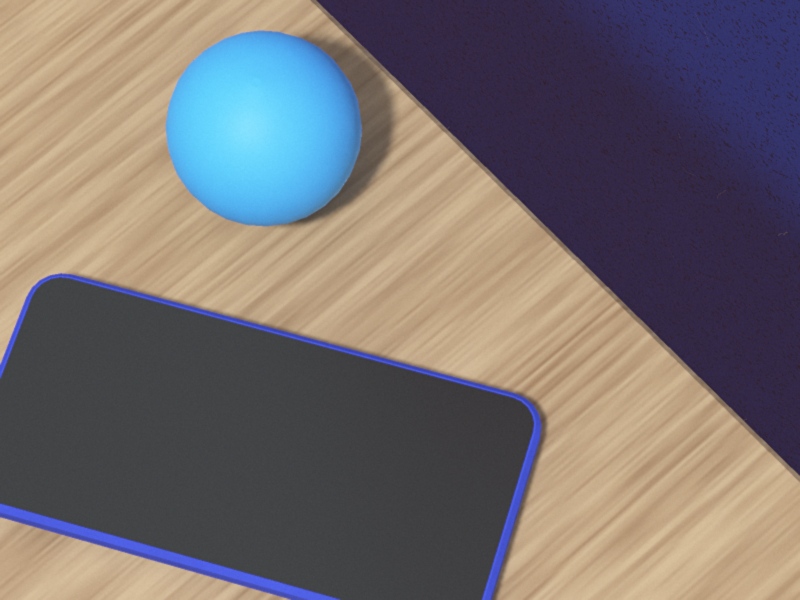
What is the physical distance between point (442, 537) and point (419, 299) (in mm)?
77

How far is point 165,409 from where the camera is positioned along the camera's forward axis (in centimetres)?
81.1

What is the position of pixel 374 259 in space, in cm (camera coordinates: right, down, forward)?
(-0.8, -1.2, 83.7)

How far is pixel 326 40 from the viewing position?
0.87m

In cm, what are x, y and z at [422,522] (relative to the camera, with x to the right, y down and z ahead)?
(0.6, 6.2, 79.5)

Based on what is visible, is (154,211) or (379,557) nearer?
(379,557)

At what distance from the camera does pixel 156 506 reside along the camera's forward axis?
799mm

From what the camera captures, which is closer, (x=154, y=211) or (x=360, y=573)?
(x=360, y=573)

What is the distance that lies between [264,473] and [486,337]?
0.08 meters

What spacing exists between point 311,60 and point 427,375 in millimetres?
96

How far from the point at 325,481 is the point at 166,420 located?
4.9cm

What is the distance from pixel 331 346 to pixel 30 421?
0.09 m

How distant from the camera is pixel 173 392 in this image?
2.668 ft

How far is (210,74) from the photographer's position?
31.62 inches

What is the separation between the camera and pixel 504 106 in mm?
1586

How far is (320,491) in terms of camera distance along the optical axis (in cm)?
80.0

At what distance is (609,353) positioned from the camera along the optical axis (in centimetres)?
82.2

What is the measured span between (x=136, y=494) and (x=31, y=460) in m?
0.03

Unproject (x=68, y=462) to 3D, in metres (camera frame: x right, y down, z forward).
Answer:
(-0.094, 0.046, 0.806)

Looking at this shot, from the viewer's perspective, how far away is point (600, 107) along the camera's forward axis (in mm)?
1468
